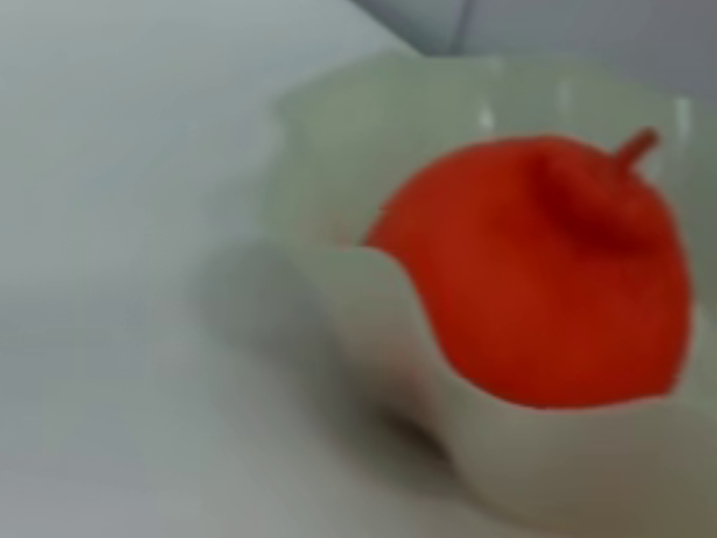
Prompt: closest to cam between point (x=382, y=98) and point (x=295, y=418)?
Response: point (x=295, y=418)

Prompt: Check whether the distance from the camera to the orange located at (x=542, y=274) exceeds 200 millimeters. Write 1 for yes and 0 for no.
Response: 1

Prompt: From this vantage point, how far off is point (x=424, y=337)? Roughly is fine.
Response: approx. 343 millimeters

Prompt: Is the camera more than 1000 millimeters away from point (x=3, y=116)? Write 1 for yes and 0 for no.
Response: 0

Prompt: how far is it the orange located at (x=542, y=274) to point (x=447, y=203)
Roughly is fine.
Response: approx. 29 millimeters

